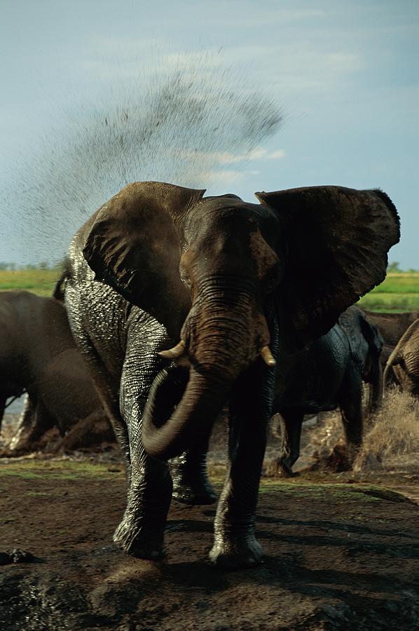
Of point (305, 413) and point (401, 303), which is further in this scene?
point (401, 303)

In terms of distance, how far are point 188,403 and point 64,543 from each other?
1.91m

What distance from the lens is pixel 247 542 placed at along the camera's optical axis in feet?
17.6

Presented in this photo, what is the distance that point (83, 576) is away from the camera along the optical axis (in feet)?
17.0

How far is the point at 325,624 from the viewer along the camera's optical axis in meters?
4.52

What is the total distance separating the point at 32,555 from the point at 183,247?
193cm

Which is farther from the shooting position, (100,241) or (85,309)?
(85,309)

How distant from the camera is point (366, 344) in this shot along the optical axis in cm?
1116

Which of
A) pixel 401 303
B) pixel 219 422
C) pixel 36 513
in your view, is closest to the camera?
pixel 36 513

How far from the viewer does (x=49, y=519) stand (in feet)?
22.0

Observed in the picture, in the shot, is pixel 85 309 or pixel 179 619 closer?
pixel 179 619

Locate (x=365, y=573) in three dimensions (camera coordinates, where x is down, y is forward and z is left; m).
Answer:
(1.40, 5.40, -0.85)

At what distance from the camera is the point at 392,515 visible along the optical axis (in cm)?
697

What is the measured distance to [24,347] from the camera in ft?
45.3

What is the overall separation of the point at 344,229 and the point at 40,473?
4243mm

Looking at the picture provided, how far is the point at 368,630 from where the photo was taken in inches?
180

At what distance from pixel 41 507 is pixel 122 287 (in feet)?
7.62

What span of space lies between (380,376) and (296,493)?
5.25 meters

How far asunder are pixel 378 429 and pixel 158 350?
7.46 m

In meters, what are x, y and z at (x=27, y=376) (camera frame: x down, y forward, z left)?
(0.85, 13.72, 2.51)

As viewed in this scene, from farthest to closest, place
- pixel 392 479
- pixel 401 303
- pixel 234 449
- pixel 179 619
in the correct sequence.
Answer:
pixel 401 303 → pixel 392 479 → pixel 234 449 → pixel 179 619

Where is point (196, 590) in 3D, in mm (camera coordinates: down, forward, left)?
(1372, 4957, 65)

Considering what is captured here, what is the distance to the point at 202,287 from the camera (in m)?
4.64
